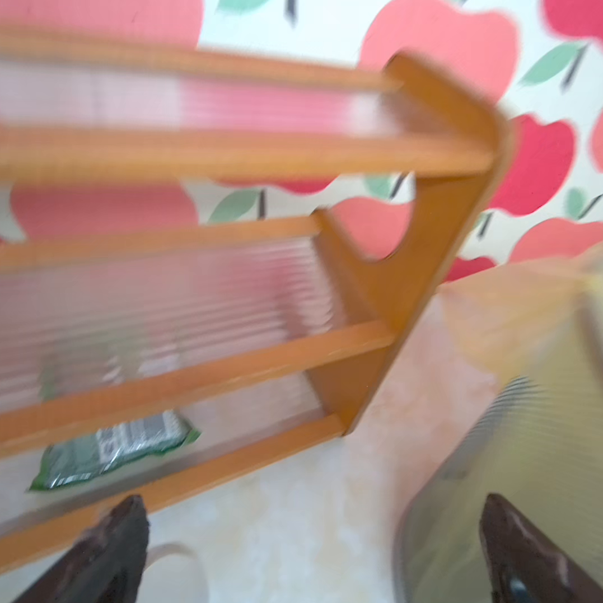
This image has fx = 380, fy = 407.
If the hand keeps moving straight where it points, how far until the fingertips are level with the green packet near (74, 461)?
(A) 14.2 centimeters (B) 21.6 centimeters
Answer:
A
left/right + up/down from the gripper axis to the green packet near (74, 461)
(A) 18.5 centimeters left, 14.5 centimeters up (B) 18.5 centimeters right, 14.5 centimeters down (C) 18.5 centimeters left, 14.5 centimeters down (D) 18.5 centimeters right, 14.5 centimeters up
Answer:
C
